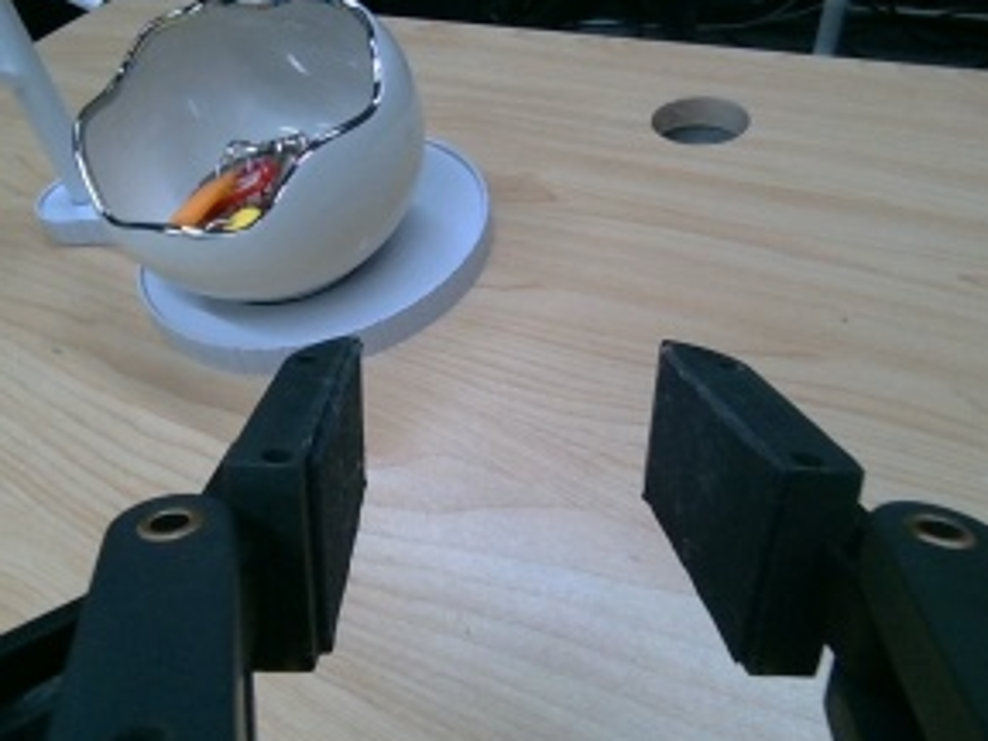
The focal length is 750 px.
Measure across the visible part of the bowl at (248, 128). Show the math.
Real size ≈ 13.1 cm
Opposite edges: (91, 202), (416, 93)
Apparent size = √((416 − 91)² + (202 − 93)²) = 343 px
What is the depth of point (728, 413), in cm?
8.4
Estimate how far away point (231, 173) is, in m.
0.340
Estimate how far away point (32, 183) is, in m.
0.453
